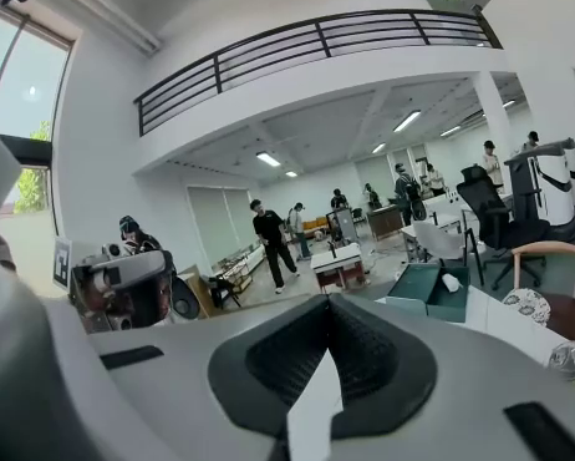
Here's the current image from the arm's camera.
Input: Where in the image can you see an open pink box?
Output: I can't tell, because I don't see any open pink box.
